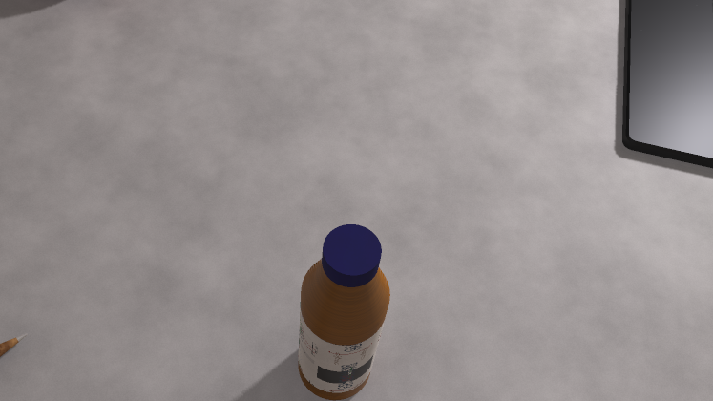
The camera's distance to the bottle seen at (342,313) comes out to 15 inches.
The surface at (31,91) appears at a camera distance of 24 inches.
As the crow flies, the surface at (635,116) to the surface at (353,370) is 14 inches.
From where the picture was taken, the surface at (669,39) is about 27 inches away.
The surface at (387,334) lies at roughly 20 inches from the camera.
The vector from the bottle seen at (342,313) to the surface at (387,334) has a length of 5 inches.
Along the camera's viewing axis, the surface at (635,116) is 25 inches out.
The camera's distance to the surface at (325,343) comes out to 16 inches.
